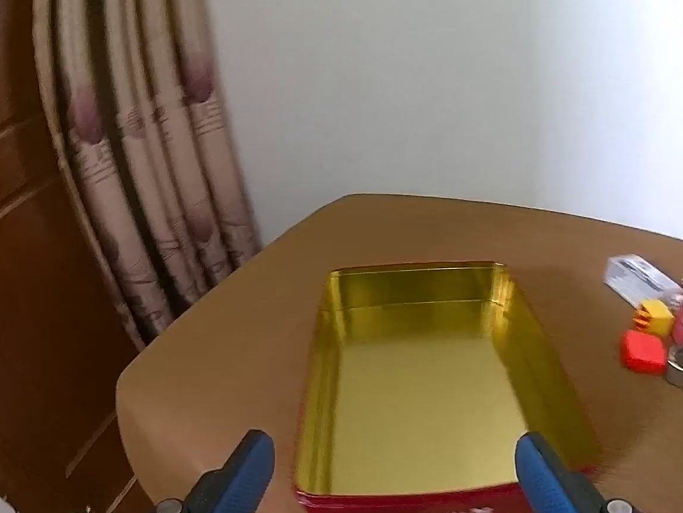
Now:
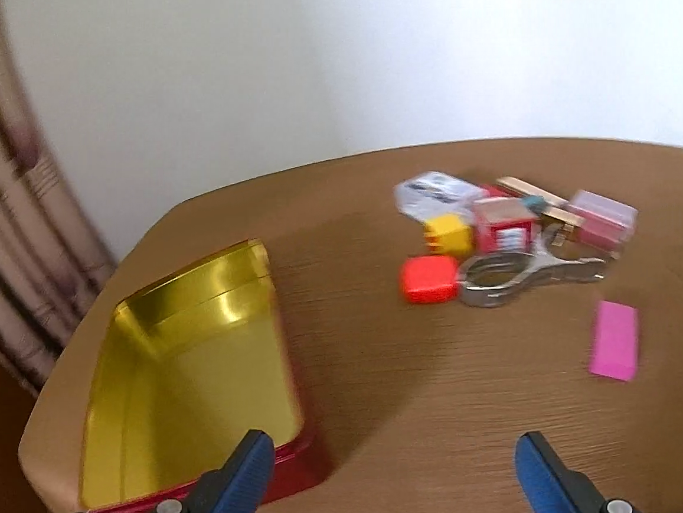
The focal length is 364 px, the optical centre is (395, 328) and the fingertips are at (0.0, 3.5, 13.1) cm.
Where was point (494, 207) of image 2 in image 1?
out of view
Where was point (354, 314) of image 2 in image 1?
[582, 363]
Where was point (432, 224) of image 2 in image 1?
[646, 306]
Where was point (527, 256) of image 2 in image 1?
out of view
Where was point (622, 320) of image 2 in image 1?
out of view
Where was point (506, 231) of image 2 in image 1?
out of view
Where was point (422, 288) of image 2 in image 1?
[642, 358]
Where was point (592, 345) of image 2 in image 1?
out of view
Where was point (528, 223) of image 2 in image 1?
out of view
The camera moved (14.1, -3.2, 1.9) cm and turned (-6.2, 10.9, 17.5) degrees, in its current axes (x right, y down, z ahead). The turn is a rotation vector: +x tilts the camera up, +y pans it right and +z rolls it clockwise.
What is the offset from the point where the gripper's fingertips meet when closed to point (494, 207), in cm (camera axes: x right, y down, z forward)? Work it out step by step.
In image 1: out of view, so can't triangulate
Estimated depth ≈ 31.2 cm
Right of the camera ≈ 9.1 cm
Down from the camera ≈ -11.1 cm
Offset = (right, down, depth) − fingertips = (9.1, -11.1, 31.2) − (0.0, 3.5, 13.1) = (9.1, -14.6, 18.1) cm
Is that point where the fingertips would close? no
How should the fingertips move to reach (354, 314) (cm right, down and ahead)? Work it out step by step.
In image 1: (582, 363)
Lens distortion: too large to triangulate
Estimated depth ≈ 30.7 cm
Right of the camera = (x − centre x) × depth ÷ focal length = (354 − 395) × 30.7 ÷ 364 = -3.5 cm
Down from the camera = (y − centre y) × depth ÷ focal length = (314 − 328) × 30.7 ÷ 364 = -1.2 cm
Offset = (right, down, depth) − fingertips = (-3.5, -1.2, 30.7) − (0.0, 3.5, 13.1) = (-3.5, -4.7, 17.6) cm
Is that point where the fingertips would close? no
